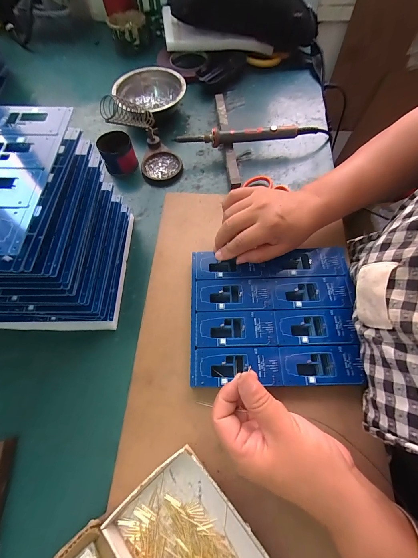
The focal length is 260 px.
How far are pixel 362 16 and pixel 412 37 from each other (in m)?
0.173

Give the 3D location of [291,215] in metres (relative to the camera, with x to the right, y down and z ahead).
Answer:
(0.091, -0.070, 0.282)

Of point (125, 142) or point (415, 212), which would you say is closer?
point (415, 212)

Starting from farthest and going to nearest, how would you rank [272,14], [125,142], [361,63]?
1. [361,63]
2. [272,14]
3. [125,142]

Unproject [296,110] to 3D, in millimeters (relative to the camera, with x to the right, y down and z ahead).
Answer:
(158, -303, 462)

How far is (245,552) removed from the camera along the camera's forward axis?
0.221m

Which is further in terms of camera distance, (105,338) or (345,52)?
(345,52)

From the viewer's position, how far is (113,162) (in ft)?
1.315

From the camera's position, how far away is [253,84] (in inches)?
19.19

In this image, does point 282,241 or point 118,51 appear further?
point 118,51

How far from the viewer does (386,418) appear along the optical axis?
19.8cm

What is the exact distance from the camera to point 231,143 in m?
0.407

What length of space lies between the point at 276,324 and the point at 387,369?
0.110m

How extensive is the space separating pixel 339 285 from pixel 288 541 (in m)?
0.254

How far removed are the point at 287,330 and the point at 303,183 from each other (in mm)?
244

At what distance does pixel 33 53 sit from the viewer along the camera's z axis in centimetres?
55.6

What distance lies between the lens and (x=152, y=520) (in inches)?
9.11

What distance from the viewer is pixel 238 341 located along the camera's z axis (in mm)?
284

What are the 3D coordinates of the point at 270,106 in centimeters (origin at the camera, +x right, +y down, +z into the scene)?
(11.2, -31.3, 46.7)

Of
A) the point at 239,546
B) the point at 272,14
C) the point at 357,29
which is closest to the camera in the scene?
the point at 239,546

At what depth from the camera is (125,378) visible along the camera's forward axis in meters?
0.295

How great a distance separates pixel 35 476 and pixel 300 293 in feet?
1.117

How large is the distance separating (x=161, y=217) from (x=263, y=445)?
0.305 meters
